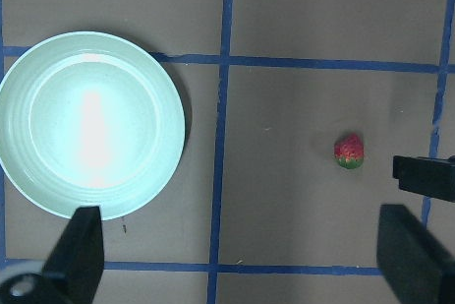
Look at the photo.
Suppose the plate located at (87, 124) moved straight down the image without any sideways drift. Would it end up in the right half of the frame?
No
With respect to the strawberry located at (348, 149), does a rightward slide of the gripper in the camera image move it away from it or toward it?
Toward it
